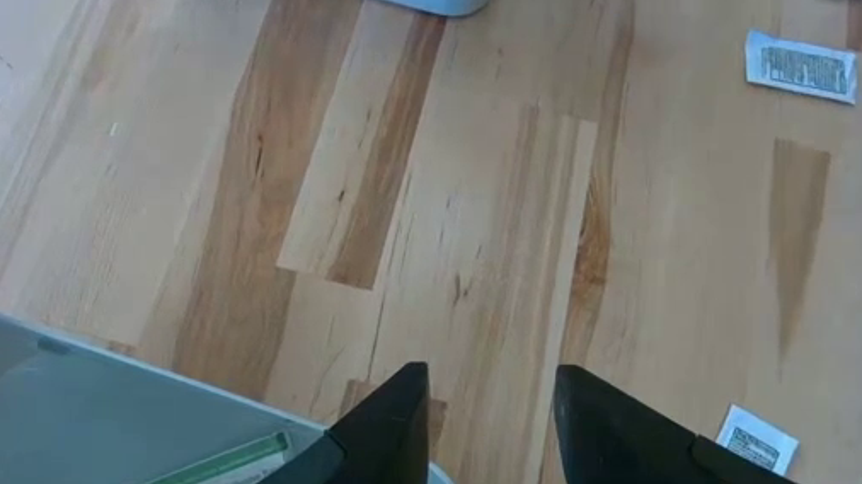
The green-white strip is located 0.143 meters from the end effector's fingertips.
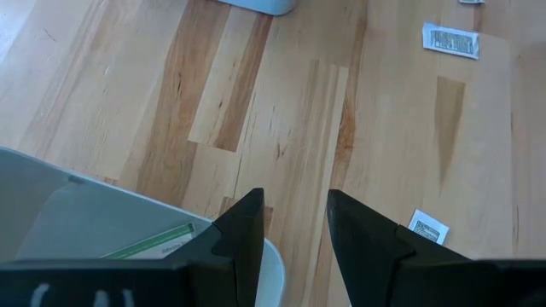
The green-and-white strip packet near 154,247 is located 0.161 meters from the end effector's fingertips.
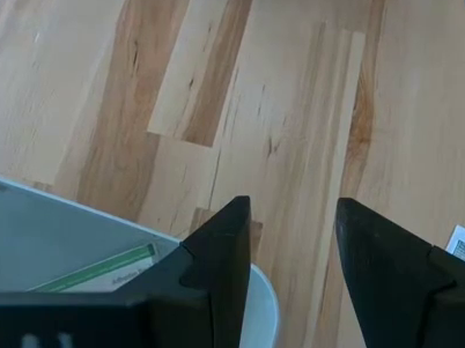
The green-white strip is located 0.144 meters from the end effector's fingertips.
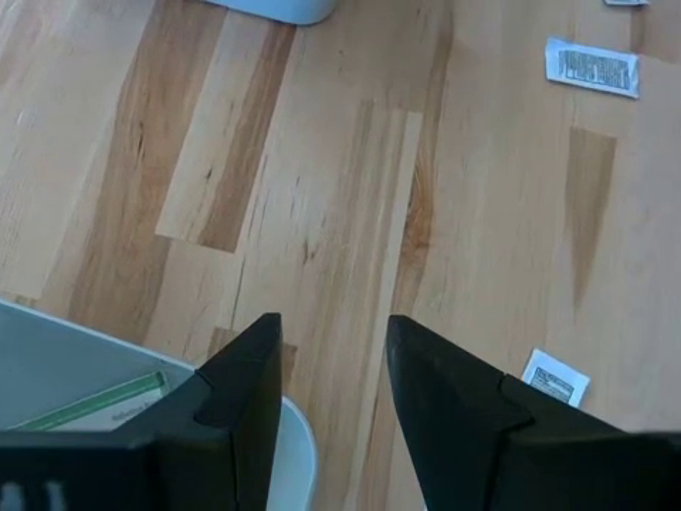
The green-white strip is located 0.145 meters from the end effector's fingertips.
